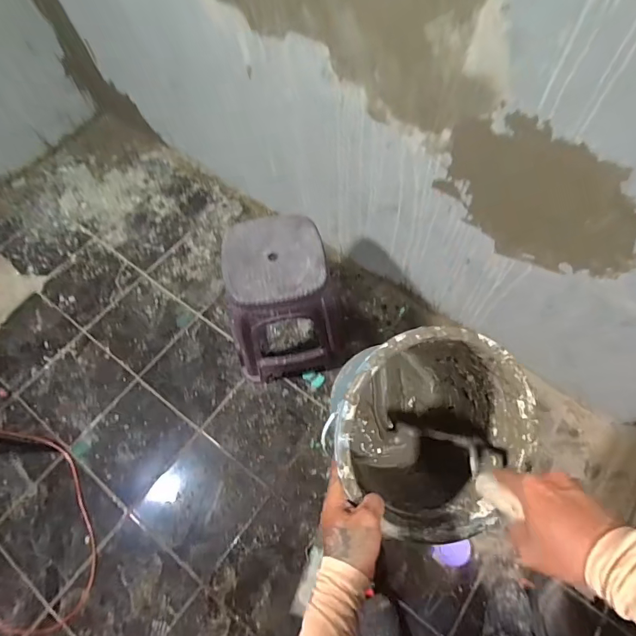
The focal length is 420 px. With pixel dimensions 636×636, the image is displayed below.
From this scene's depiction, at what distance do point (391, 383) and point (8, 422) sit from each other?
139.6cm

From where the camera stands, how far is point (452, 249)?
1238 mm

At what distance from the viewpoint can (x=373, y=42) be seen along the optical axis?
0.882 meters

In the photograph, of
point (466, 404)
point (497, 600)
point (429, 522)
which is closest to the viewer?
point (429, 522)

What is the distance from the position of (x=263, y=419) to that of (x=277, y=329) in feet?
1.104

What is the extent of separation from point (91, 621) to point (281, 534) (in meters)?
0.581

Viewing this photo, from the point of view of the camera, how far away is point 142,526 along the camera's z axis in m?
1.298

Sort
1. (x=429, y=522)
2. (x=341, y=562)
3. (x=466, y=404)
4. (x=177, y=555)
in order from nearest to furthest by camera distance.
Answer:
(x=341, y=562) → (x=429, y=522) → (x=466, y=404) → (x=177, y=555)

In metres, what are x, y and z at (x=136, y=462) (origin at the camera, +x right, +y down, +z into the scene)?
(-0.592, 0.471, 1.375)

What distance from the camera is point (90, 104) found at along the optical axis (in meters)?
1.926

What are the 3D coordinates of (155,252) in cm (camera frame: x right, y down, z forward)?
(-66.7, -26.7, 173.2)

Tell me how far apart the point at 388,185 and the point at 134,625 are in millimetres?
1430

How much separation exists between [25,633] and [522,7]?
1899 millimetres

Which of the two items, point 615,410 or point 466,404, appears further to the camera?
point 615,410

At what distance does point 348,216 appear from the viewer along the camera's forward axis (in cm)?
146.8

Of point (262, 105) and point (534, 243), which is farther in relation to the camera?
point (262, 105)

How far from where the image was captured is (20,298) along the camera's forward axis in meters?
1.674

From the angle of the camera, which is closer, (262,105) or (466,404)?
(466,404)

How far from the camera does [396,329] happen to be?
5.121 ft

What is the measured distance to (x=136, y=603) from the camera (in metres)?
1.203

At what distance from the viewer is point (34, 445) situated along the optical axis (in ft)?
4.488

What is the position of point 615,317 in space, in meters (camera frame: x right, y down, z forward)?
(0.740, -0.001, 1.051)

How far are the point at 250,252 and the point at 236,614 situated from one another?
1.004 meters
